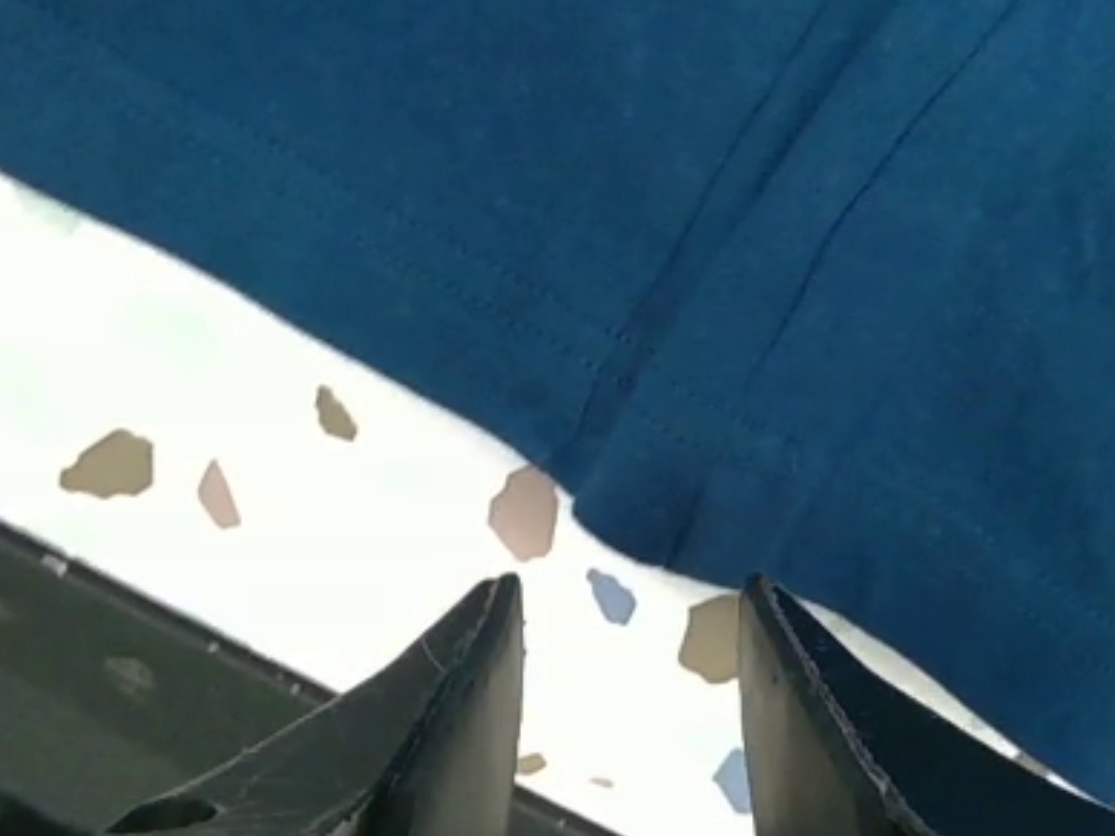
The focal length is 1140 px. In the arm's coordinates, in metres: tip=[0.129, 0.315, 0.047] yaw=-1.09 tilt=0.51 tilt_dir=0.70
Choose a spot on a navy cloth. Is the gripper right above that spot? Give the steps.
Navy cloth: pixel (969, 193)
Going straight down, the gripper lands at: (649, 527)
Error right in the image ≈ 0.044 m
Error up in the image ≈ 0.049 m
Image right, in the arm's axes = (cos(yaw), sin(yaw)) = (cos(-1.09), sin(-1.09)) = (0.462, -0.887)
Image up, in the arm's axes = (-sin(yaw), cos(yaw)) = (0.887, 0.462)
Move = error right × image right + error up × image up = 0.044 × (0.462, -0.887) + 0.049 × (0.887, 0.462) = (0.064, -0.016) m
New position = tip + move = (0.129, 0.315) + (0.064, -0.016) = (0.193, 0.299) m
Length of the move = √(0.064² + (-0.016)²) = 0.066 m
Lined up (within 0.02 m)? 0.066 ≥ 0.02, so no
